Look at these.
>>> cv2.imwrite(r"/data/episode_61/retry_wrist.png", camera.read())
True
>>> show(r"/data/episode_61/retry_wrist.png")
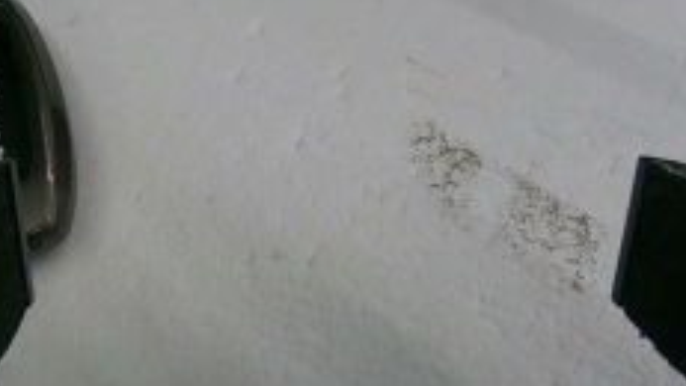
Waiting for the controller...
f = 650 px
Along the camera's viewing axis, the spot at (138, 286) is 5 inches out.
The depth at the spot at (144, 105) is 7 inches.
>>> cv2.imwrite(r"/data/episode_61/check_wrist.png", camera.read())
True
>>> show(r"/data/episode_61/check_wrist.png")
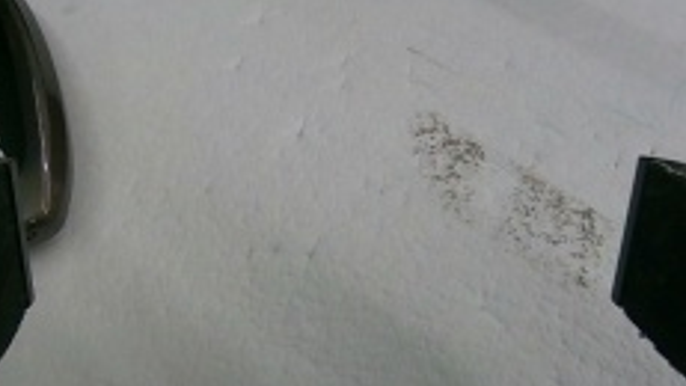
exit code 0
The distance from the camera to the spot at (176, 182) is 6 inches.
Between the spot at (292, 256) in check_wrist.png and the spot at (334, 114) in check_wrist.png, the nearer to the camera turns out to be the spot at (292, 256) in check_wrist.png.
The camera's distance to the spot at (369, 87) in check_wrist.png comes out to 7 inches.
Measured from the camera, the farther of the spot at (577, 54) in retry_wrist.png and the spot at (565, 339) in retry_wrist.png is the spot at (577, 54) in retry_wrist.png.
